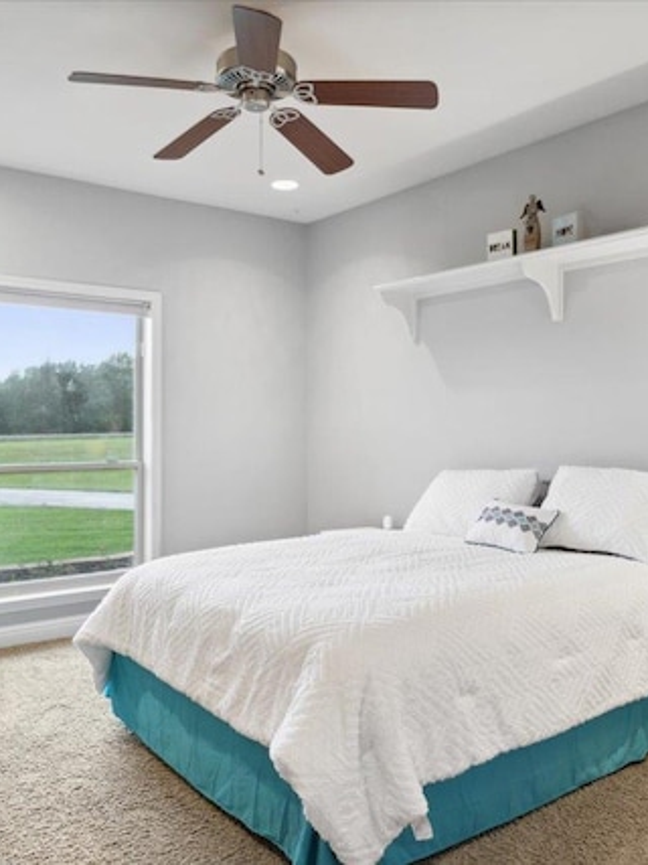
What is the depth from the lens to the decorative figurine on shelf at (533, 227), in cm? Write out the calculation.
Opposite edges: (534, 194), (528, 252)
Physical size across the line of sight ≈ 28.2 cm
Size in the image = √((534 - 528)² + (252 - 194)²) = 58 px
Focal length ≈ 770 px
Distance = focal length × physical size / size in the image = 770 × 28.2 / 58 = 374.4 cm
